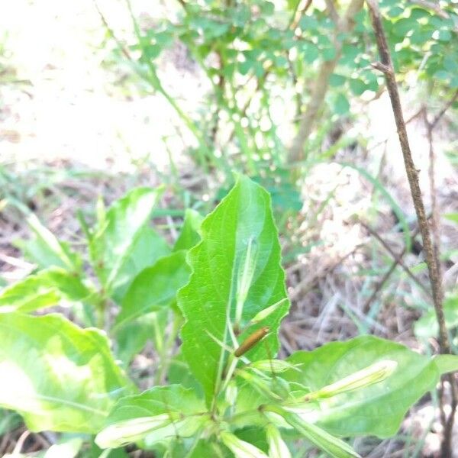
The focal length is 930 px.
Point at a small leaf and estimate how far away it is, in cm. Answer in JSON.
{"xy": [366, 400], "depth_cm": 34.0}
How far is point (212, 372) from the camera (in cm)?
32.5
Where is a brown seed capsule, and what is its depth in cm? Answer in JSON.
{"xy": [251, 340], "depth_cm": 27.2}
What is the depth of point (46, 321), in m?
0.331
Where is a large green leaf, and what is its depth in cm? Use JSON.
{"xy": [225, 277], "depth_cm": 32.1}
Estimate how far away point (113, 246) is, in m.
0.414
